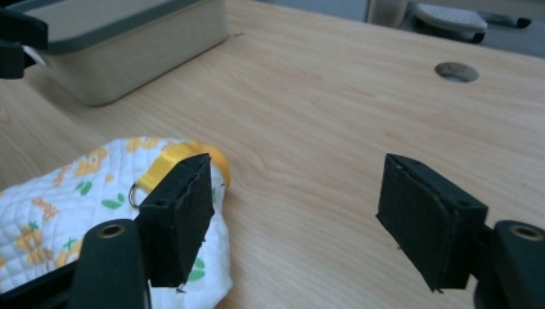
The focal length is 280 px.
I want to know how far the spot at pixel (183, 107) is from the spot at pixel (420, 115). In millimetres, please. The distance is about 271 mm.
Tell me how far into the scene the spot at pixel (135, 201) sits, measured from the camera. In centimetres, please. 18.7 cm.
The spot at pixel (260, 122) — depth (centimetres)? Roughly 30.8 cm from the viewpoint.
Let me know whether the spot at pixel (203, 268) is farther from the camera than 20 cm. No.
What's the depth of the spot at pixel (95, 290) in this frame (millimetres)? I'd say 48 mm.
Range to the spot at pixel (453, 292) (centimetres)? About 17.9 cm from the camera.
